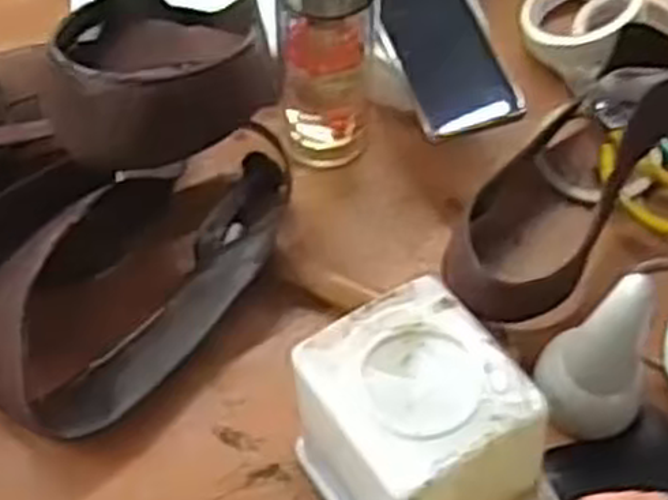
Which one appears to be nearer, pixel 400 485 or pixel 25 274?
pixel 400 485

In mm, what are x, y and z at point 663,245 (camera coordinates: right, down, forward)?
(236, -3, 747)

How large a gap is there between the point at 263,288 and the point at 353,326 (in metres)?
0.155

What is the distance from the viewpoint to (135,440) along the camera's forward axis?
2.179ft

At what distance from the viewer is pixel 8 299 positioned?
2.029 ft

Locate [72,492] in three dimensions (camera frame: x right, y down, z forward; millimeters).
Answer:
(-165, 153, 645)

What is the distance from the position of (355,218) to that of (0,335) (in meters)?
0.274

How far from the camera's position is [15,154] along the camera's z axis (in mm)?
743

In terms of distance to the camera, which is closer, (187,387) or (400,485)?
(400,485)

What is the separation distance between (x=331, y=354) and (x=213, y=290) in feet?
0.478

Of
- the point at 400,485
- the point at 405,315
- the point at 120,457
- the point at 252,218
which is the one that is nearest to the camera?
the point at 400,485

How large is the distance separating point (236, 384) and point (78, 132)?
0.197m

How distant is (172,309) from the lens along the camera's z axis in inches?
27.09

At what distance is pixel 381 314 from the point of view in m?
0.588

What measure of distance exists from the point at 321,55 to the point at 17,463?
1.097ft

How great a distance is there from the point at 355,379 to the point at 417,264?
0.637 ft

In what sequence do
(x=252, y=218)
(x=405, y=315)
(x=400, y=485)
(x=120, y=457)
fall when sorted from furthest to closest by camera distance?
1. (x=252, y=218)
2. (x=120, y=457)
3. (x=405, y=315)
4. (x=400, y=485)

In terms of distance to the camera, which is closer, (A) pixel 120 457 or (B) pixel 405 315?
(B) pixel 405 315

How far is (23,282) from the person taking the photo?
2.015 ft

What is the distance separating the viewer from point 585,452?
709mm

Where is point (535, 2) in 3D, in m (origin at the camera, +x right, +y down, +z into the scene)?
(0.161, -0.200, 0.826)

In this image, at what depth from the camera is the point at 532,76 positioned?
818 millimetres

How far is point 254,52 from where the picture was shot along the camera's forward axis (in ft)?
2.299
